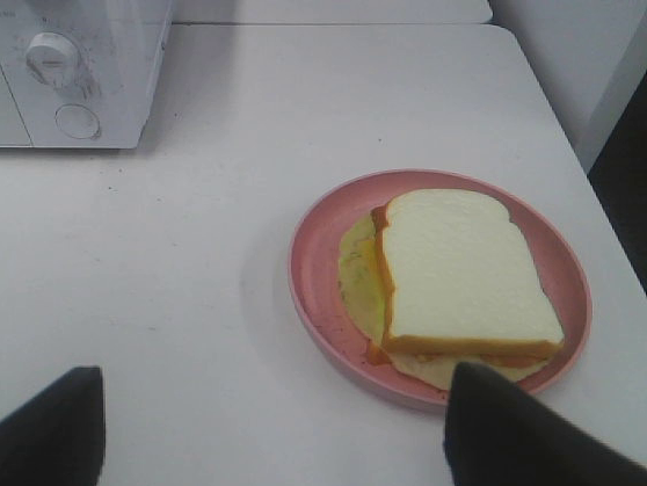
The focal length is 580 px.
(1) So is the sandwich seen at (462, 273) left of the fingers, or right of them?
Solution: right
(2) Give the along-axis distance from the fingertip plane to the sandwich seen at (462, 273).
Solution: 10 in
